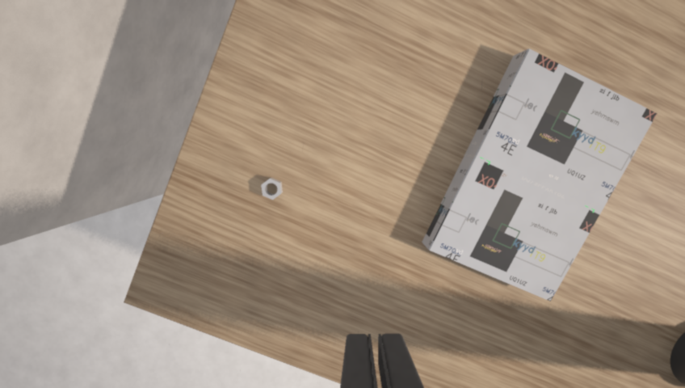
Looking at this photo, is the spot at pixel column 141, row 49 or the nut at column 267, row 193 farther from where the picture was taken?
spot at pixel column 141, row 49
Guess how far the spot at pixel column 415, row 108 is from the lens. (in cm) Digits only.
33.4
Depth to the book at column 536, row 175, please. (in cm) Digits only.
32.3
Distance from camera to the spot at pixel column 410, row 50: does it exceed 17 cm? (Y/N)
Y.
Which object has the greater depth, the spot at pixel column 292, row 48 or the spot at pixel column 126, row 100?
spot at pixel column 126, row 100
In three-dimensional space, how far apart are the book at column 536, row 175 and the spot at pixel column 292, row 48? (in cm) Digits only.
27.5
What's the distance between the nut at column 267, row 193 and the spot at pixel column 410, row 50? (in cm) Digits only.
20.5
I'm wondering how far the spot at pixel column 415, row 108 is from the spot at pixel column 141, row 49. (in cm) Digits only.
40.6
